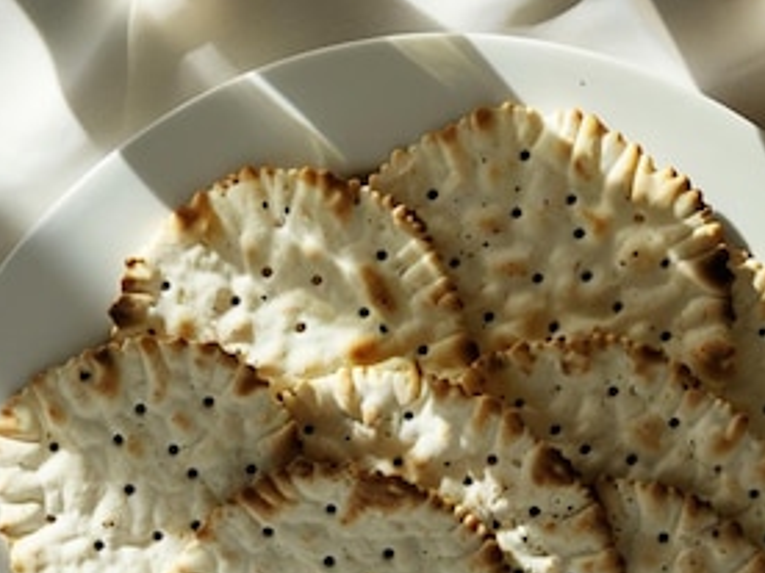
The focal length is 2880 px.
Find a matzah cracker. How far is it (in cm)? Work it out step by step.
Position in the image: (295, 278)
Endpoints: (131, 258), (458, 300)
Size in pixels = √((458 − 131)² + (300 − 258)²) = 330 px
Actual size ≈ 7.2 cm
Distance from the camera = focal length × actual size / size in pixels = 2880 × 7.2 / 330 = 62.8 cm
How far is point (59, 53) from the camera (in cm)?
66.6
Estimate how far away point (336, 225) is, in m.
0.624
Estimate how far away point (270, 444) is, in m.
0.614
